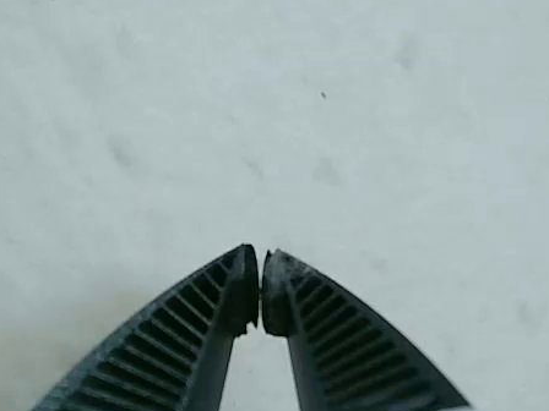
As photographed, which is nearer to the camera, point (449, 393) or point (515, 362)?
point (449, 393)

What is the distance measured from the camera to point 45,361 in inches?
6.19

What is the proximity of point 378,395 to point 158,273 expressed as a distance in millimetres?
95

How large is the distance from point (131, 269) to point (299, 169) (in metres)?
0.063

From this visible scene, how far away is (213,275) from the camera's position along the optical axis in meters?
0.126

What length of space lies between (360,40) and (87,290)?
12.9 cm

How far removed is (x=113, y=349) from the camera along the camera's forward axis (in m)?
0.102

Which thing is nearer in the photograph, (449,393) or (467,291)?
(449,393)

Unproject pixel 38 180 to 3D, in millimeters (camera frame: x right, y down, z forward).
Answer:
(-72, -8, 173)

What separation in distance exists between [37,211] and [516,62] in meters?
0.184

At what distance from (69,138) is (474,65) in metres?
0.151

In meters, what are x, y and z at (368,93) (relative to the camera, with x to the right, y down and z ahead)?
(0.034, -0.041, 0.200)

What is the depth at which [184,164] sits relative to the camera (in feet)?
0.592

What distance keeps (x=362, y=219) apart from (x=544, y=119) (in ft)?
0.290

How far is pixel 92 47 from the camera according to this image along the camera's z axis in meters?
0.188

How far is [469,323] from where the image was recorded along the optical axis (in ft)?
0.605

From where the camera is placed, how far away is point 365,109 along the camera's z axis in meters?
0.198

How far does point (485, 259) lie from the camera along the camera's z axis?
192 millimetres

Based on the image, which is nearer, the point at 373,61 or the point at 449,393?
the point at 449,393

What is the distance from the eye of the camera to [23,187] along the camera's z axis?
17.2 cm

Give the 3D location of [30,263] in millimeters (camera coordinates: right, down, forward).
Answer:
(-72, 17, 165)
